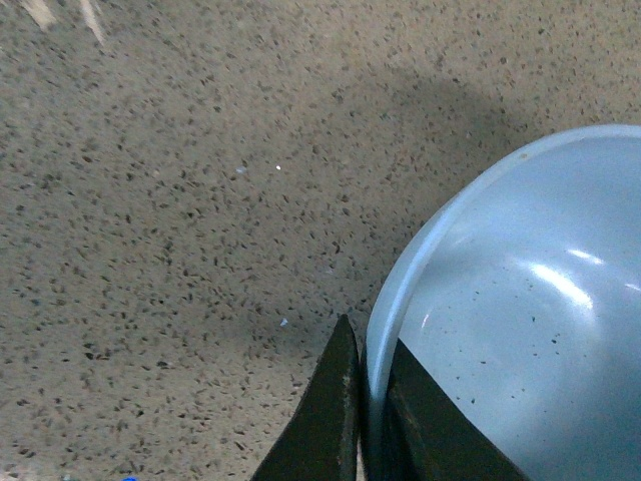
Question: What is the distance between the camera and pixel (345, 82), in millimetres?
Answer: 159

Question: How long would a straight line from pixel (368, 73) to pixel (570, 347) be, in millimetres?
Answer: 127

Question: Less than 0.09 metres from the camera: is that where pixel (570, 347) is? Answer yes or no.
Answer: no

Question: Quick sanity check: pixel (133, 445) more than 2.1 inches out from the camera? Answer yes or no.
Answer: yes

